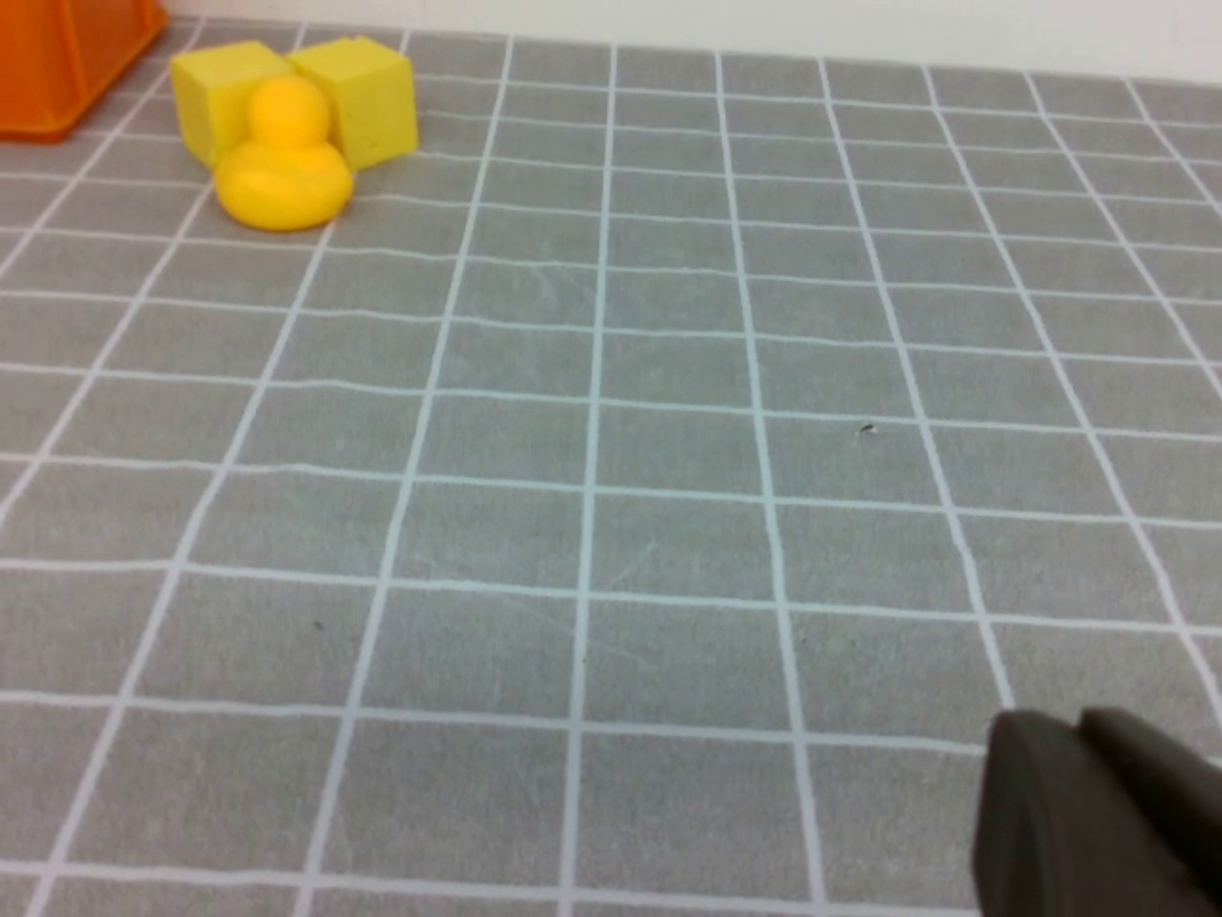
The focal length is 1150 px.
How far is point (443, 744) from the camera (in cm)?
25.9
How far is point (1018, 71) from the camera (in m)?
0.591
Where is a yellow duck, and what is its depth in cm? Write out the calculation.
Location: (287, 180)
Opposite edges: (252, 95), (300, 228)
Apparent size = sqrt((300 - 252)^2 + (228 - 95)^2) = 141 px
True size: about 5.0 cm
Distance from the camera = focal length * true size / apparent size = 1150 * 5.0 / 141 = 40.8 cm
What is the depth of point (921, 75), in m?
0.577
